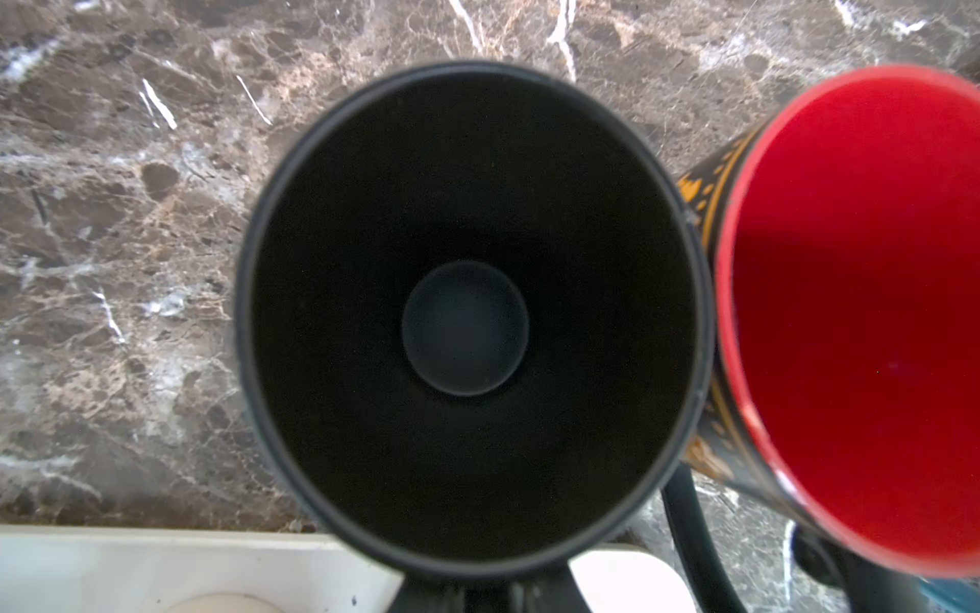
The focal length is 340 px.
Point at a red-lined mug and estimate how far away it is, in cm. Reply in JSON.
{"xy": [876, 313], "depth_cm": 12.0}
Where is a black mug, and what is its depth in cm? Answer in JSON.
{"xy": [474, 322], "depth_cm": 15.3}
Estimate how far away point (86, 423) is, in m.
0.147
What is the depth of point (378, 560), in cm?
5.6
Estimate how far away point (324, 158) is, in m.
0.066
